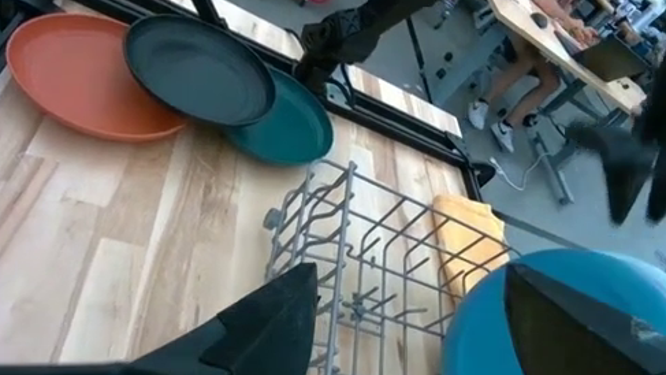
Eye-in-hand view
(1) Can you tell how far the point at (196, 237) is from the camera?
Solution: 50.2 cm
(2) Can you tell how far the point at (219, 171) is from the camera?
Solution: 57.4 cm
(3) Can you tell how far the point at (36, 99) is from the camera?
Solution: 47.4 cm
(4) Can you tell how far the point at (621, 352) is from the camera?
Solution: 5.8 cm
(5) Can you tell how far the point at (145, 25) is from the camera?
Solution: 58.1 cm
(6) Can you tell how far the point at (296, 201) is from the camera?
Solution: 60.4 cm
